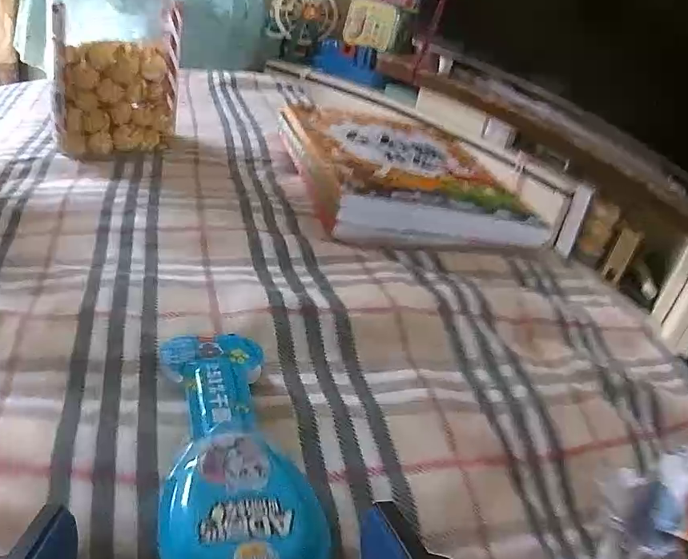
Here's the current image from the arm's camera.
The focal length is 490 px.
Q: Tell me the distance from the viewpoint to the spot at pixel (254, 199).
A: 0.298 m.
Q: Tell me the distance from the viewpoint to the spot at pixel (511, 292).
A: 0.264 m.
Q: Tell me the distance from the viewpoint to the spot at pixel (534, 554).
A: 0.142 m.
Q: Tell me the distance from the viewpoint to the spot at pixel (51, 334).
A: 0.166 m.
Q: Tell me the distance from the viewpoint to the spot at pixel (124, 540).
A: 0.108 m.
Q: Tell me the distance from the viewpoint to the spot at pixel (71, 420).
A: 0.135 m.
